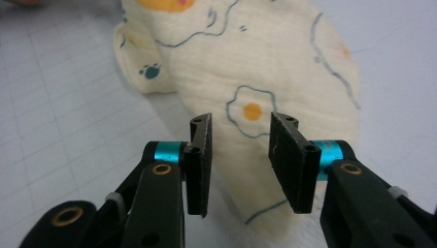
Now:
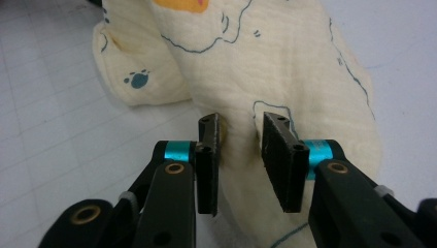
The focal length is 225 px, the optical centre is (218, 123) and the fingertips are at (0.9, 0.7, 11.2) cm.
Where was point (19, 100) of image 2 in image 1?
[53, 94]
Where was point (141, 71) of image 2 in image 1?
[154, 65]
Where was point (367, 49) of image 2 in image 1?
[353, 36]
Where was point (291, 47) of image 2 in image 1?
[274, 44]
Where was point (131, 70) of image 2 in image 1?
[145, 63]
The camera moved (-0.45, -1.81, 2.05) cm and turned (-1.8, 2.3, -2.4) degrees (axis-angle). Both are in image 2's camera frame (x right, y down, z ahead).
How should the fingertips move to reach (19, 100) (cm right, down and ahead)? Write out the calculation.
In image 1: (53, 94)
Lens distortion: small
Without the rotation = (53, 94) rotated by (1.8, -2.3, 2.4) degrees = (39, 78)
Shift in y = 78 - 100 = -22 px
Pixels from centre = 78 - 123 = -45 px
Depth = (focal length * move down - pixels from centre * move ahead) / shift = (225 * (-1.81) - (-45) * 2.05) / (-22) = (-407.25 - (-92.25)) / (-22) = -315 / (-22) = 14.3 cm
Right of the camera: about -12.8 cm
Down from the camera: about -1.5 cm
Offset = (right, down, depth) - fingertips = (-12.8, -1.5, 14.3) - (0.9, 0.7, 11.2) = (-13.7, -2.2, 3.1) cm
Would the fingertips close on that exact spot? no
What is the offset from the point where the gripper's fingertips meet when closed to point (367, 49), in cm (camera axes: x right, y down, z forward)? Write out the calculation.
In image 1: (353, 36)
Lens distortion: small
Without the rotation = (353, 36) rotated by (1.8, -2.3, 2.4) degrees = (346, 35)
Shift in x = 346 - 367 = -21 px
Pixels from centre = 346 - 218 = 128 px
Depth = (focal length * move right - pixels from centre * move ahead) / shift = (225 * (-0.45) - 128 * 2.05) / (-21) = (-101.25 - 262.4) / (-21) = -363.65 / (-21) = 17.3 cm
Right of the camera: about 11.6 cm
Down from the camera: about -5.8 cm
Offset = (right, down, depth) - fingertips = (11.6, -5.8, 17.3) - (0.9, 0.7, 11.2) = (10.7, -6.5, 6.1) cm
Would the fingertips close on that exact spot? no
